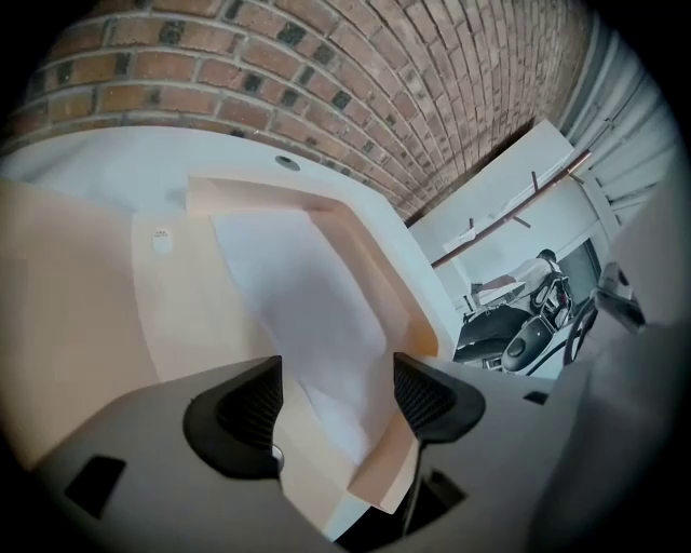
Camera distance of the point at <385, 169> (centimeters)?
approx. 55.6 cm
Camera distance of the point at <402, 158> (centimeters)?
approx. 53.1 cm
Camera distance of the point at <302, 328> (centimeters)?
approx. 15.3 cm
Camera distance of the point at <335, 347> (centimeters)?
approx. 16.3 cm
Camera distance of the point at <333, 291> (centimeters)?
approx. 19.6 cm
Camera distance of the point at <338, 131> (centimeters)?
approx. 34.9 cm
